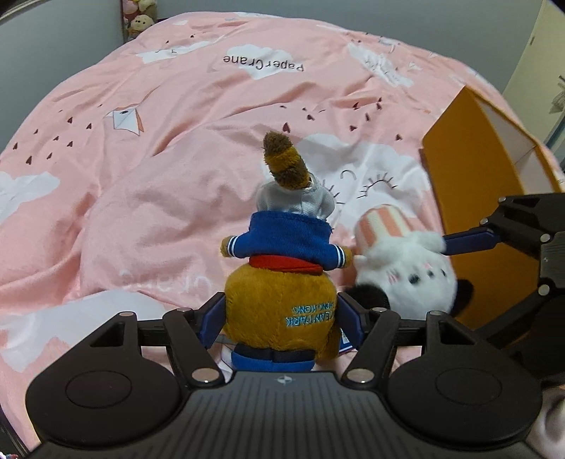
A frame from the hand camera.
**Of the pink duvet at <169, 197> and the point at <345, 90>, which lies nearer to the camera? Tell me briefly.**
The pink duvet at <169, 197> is closest.

**which one is more distant the point at <99, 317> or the point at <279, 443>
Tell me briefly.**
the point at <99, 317>

**Which is at less depth: the point at <275, 274> or the point at <92, 249>? Tell me briefly.**
It looks like the point at <275, 274> is nearer.

**Is the point at <204, 314> in front of the point at <96, 313>, as seen from the camera? True or false?**
True.

**I want to know how far the pink duvet at <169, 197> is from the point at <275, 274>. Tell me briefly.**
I get 0.155 metres.

